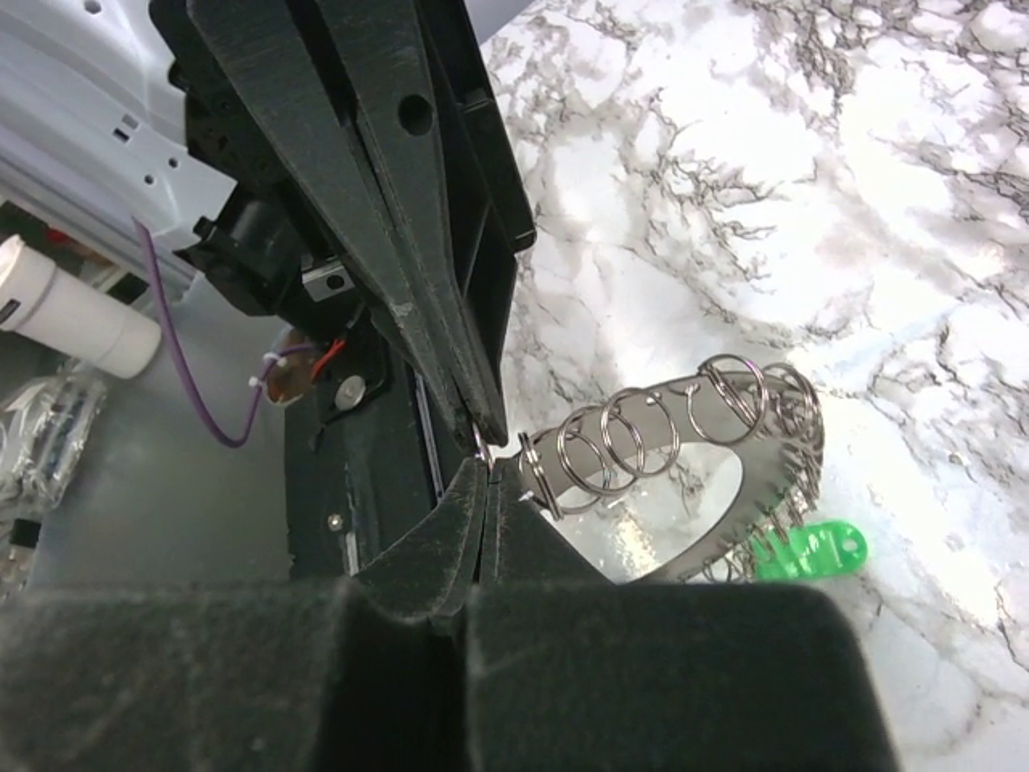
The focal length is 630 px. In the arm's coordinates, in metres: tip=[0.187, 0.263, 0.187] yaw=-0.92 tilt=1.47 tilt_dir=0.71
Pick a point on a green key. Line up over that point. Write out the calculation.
Green key: at (830, 547)
Spot straight below the gripper: (710, 621)
Offset right in the picture ≈ 0.056 m
Offset up in the picture ≈ 0.021 m
Picture right, in the arm's axes = (cos(yaw), sin(yaw)) = (cos(-0.92), sin(-0.92)) = (0.606, -0.796)
Picture up, in the arm's axes = (-sin(yaw), cos(yaw)) = (0.796, 0.606)
Move = offset right · picture right + offset up · picture up = 0.056 · (0.606, -0.796) + 0.021 · (0.796, 0.606) = (0.051, -0.032) m
Target = tip + move = (0.187, 0.263) + (0.051, -0.032) = (0.238, 0.231) m
Distance to move = √(0.051² + (-0.032)²) = 0.060 m
Lined up to begin with (within 0.02 m)? 0.060 ≥ 0.02, so no
